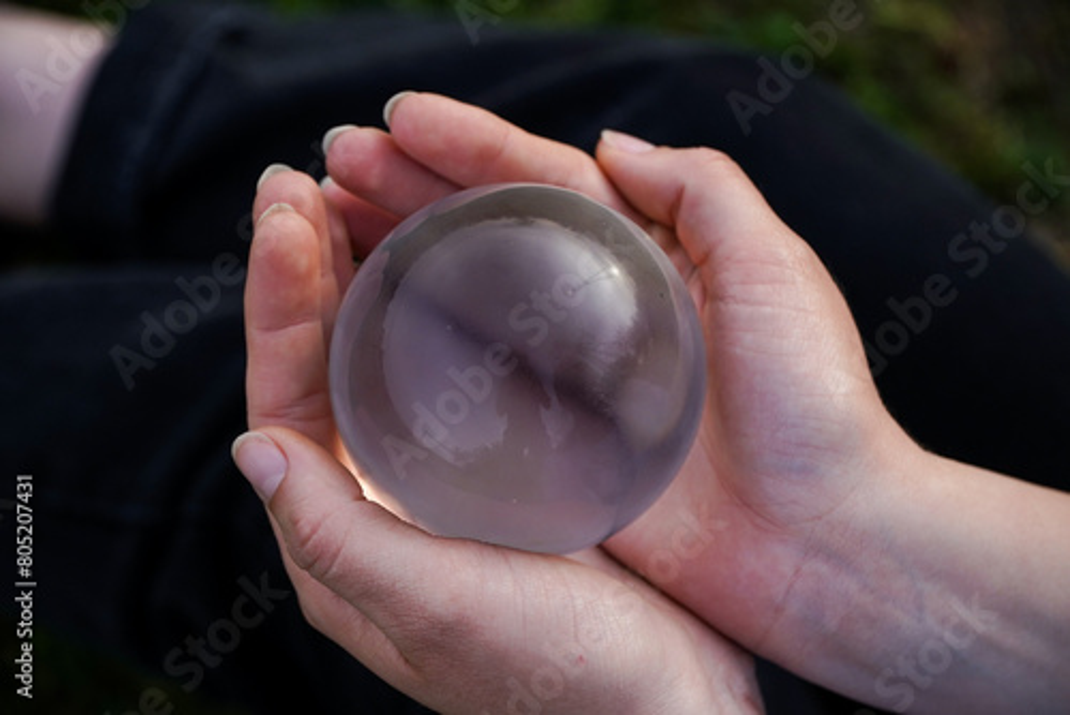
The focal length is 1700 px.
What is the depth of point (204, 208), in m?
0.540
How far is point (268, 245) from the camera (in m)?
0.405
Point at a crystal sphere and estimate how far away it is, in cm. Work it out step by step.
Pixel: (518, 369)
Edge pixels: (339, 322), (698, 416)
Span in the image = sqrt((698 - 339)**2 + (416 - 322)**2) = 371 px
Actual span ~ 8.5 cm
Depth = focal length * actual span / span in the image = 1700 * 8.5 / 371 = 38.9 cm
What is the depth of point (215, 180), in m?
0.537
